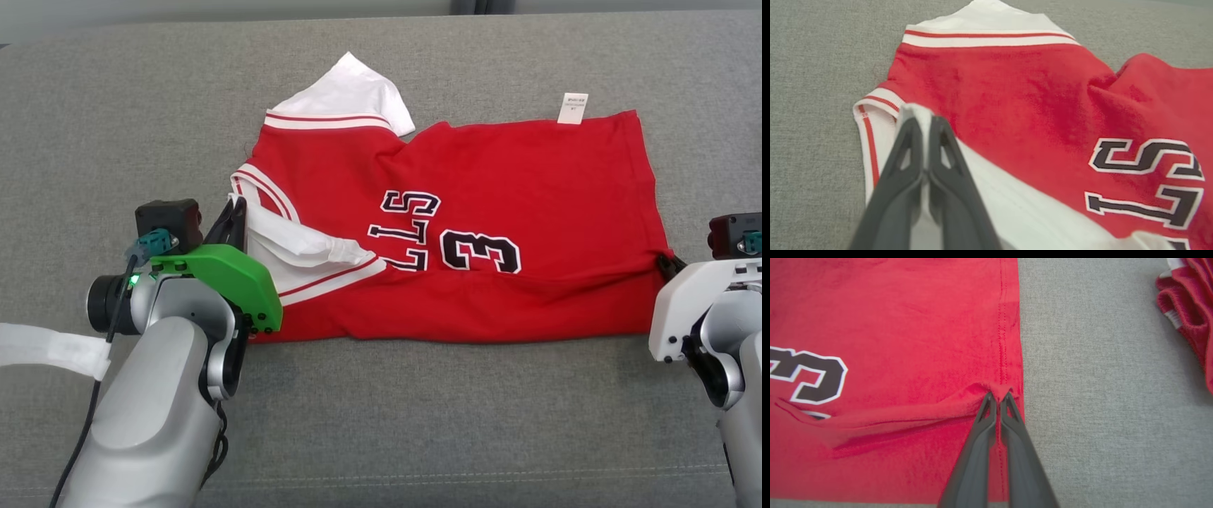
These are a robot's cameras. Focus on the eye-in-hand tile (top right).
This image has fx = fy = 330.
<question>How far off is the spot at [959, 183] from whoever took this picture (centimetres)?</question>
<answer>That's 7.9cm.</answer>
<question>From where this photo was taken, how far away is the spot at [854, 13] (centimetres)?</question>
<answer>26.2cm, roughly.</answer>
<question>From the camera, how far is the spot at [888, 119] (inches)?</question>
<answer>Roughly 7.9in from the viewpoint.</answer>
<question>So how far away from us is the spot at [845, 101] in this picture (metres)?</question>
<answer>It's roughly 0.202m from the lens.</answer>
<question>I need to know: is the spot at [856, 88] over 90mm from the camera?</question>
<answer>yes</answer>
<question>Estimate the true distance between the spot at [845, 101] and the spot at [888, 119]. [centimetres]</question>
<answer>The distance is about 3.4cm.</answer>
